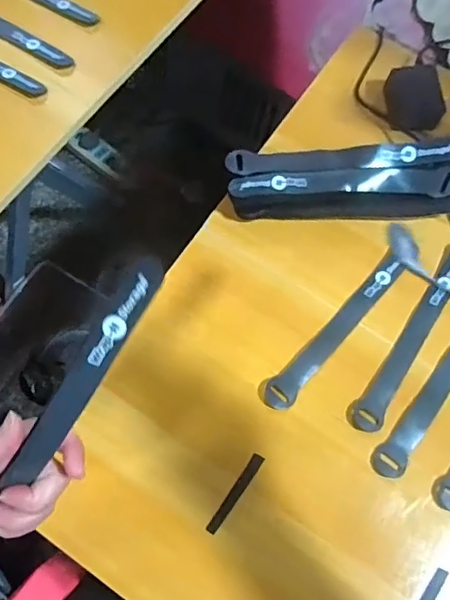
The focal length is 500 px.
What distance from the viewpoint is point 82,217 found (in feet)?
3.634

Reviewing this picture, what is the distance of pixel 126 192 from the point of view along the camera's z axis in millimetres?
1135

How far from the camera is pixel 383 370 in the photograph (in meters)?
0.453

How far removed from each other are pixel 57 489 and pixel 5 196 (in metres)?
0.275

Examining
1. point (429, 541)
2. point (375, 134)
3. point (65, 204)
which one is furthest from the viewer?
point (65, 204)

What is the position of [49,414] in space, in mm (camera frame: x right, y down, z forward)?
(-104, 69, 279)

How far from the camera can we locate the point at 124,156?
1145 millimetres

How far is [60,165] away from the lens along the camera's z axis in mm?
1092

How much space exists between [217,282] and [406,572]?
283 millimetres

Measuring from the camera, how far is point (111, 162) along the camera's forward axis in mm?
1134

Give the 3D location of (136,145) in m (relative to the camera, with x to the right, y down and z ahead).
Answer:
(-0.205, -0.329, 1.149)

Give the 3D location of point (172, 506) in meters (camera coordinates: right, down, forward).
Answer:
(-0.044, 0.170, 0.388)

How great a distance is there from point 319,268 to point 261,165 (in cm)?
10.7

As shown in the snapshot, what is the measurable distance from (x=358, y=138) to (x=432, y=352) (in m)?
0.224

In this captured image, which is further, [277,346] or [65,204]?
[65,204]

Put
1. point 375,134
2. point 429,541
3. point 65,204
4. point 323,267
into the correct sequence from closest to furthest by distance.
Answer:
point 429,541
point 323,267
point 375,134
point 65,204

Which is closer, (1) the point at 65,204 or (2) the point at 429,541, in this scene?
(2) the point at 429,541

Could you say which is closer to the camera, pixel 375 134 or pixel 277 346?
pixel 277 346

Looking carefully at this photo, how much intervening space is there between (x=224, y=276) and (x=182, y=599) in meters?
0.275

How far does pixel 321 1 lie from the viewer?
682 mm

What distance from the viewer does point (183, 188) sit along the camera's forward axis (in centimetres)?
113.9

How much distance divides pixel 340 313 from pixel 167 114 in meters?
0.813

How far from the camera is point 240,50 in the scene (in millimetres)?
1046
